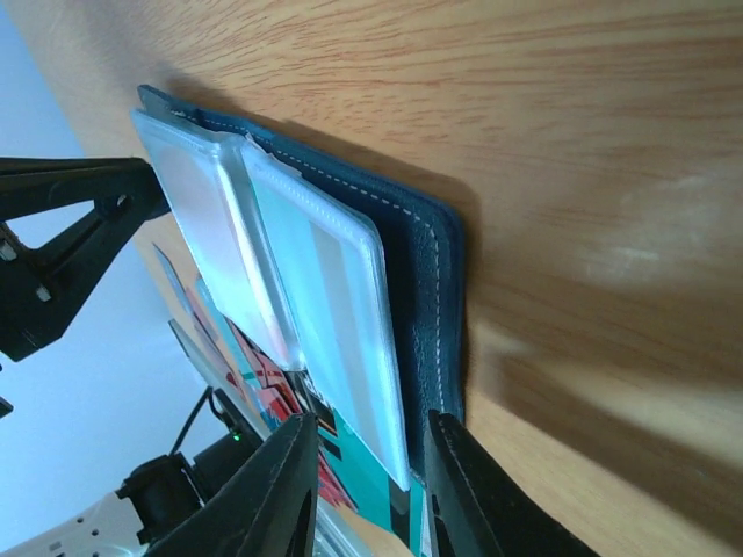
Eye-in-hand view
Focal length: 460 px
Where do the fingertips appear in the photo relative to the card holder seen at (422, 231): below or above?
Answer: below
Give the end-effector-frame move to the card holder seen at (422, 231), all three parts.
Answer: 0.009 metres right, then 0.044 metres up, then 0.005 metres forward
